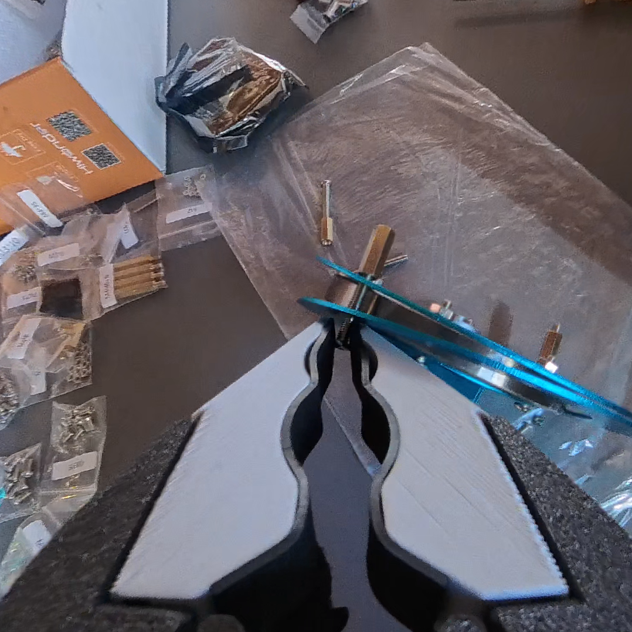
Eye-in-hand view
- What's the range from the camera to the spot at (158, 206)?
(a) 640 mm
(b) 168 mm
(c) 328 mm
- c
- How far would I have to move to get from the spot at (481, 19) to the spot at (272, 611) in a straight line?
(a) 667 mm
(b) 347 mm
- b
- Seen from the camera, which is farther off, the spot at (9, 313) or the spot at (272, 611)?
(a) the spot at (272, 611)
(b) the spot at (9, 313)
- b
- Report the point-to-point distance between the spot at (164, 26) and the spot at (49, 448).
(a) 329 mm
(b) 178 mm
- a
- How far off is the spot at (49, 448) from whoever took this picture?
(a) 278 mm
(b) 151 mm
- a
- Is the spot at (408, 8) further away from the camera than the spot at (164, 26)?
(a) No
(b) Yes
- a
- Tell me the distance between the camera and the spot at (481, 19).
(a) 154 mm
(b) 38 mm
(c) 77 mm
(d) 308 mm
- d
